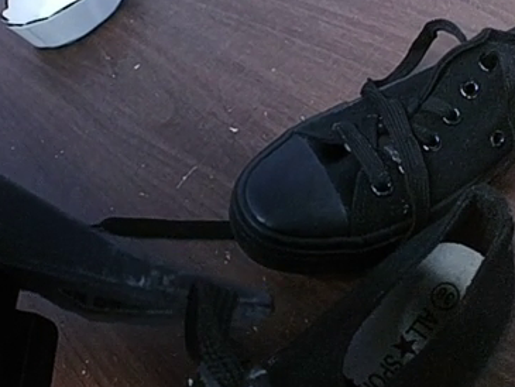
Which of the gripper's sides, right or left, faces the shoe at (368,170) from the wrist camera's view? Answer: Right
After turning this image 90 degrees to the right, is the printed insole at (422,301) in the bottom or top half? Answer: Bottom
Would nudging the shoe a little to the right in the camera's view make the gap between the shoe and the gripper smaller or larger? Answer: Larger
